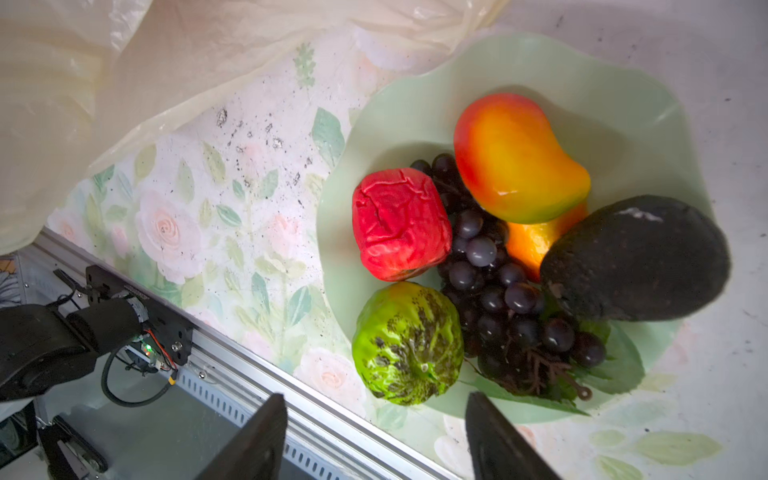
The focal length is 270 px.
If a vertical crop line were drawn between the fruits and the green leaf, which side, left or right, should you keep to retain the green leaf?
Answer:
right
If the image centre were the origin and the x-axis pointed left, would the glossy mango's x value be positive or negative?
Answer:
negative
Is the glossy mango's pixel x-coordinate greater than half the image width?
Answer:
yes
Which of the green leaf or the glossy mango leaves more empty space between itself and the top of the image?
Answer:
the green leaf
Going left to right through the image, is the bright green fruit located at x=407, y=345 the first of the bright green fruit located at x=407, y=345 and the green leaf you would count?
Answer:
yes
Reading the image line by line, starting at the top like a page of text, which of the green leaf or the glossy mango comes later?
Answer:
the green leaf
